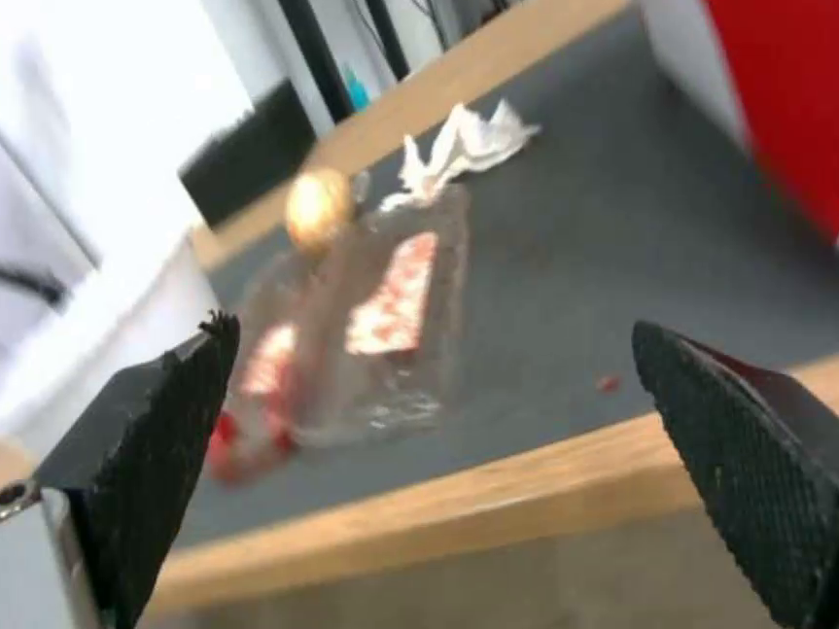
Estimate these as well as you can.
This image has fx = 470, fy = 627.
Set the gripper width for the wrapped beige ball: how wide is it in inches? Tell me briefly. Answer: Around 2.9 inches, I'd say.
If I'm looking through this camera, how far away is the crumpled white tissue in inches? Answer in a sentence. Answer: The crumpled white tissue sits about 16.6 inches away.
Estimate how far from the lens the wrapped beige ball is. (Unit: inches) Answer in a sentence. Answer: It's roughly 18.7 inches from the lens.
